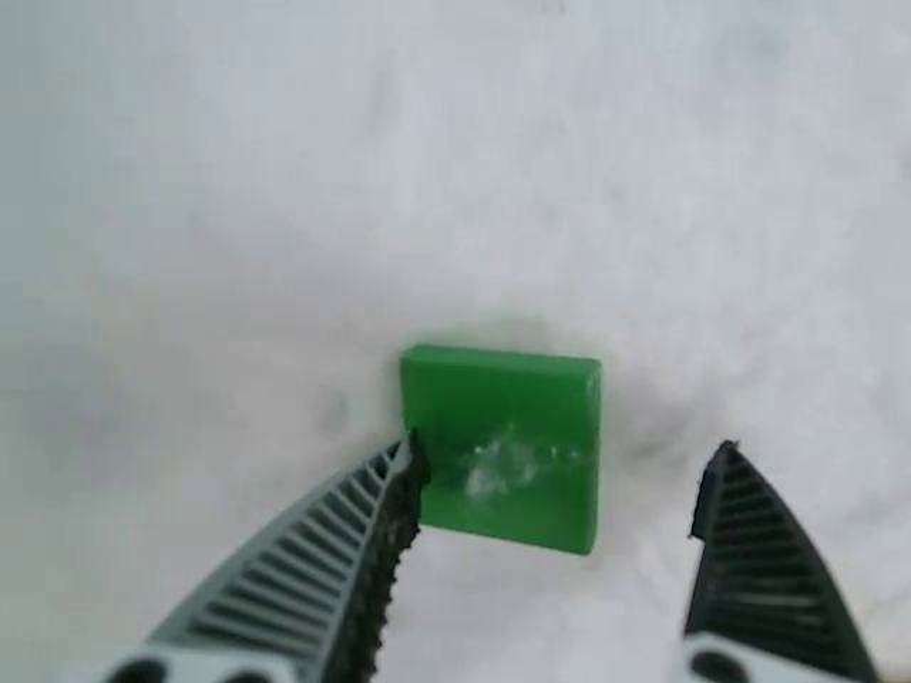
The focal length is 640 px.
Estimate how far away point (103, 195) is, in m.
0.113
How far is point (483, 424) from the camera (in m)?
0.115
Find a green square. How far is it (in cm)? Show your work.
Pixel: (501, 448)
Edges: (492, 536), (505, 352)
Size in pixels = √((505 − 492)² + (536 − 352)²) = 184 px
Physical size ≈ 3.5 cm
Depth = focal length × physical size / size in pixels = 640 × 3.5 / 184 = 12.2 cm
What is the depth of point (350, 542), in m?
0.096
